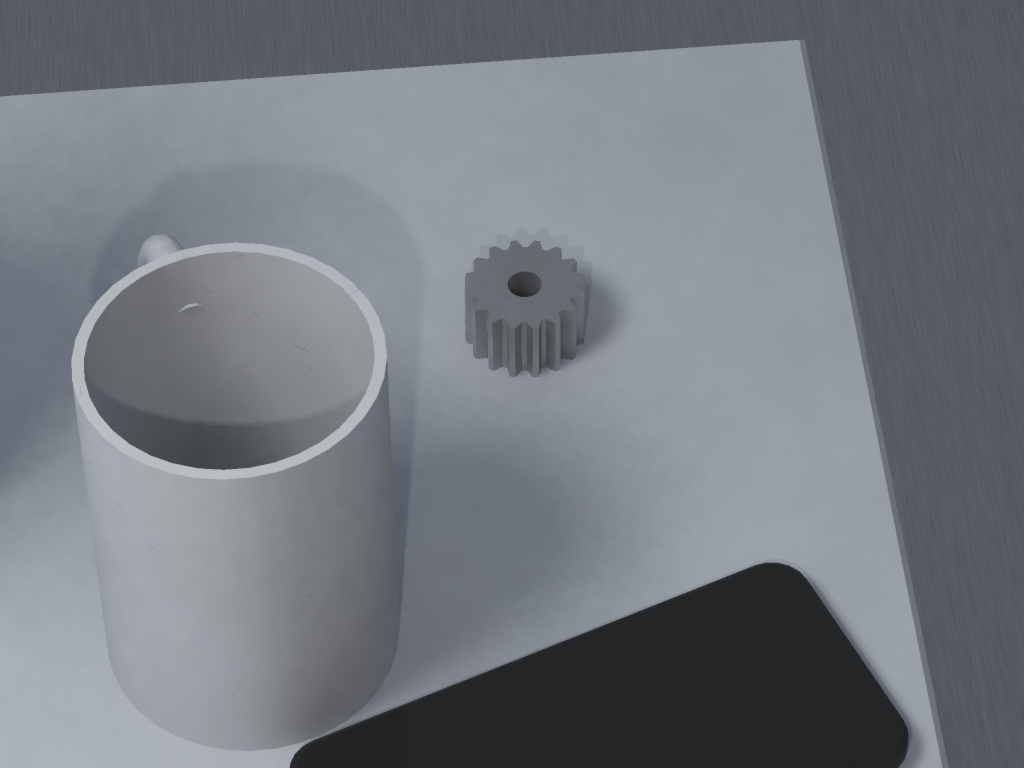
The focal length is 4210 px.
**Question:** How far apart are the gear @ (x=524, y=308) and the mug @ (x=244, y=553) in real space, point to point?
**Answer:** I get 16.3 cm.

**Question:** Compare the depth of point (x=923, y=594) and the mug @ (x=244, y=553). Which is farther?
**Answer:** Point (x=923, y=594) sits farther back.

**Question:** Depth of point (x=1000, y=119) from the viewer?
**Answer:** It's about 223.8 cm away.

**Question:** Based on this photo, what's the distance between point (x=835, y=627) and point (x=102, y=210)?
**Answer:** Roughly 25.8 cm.

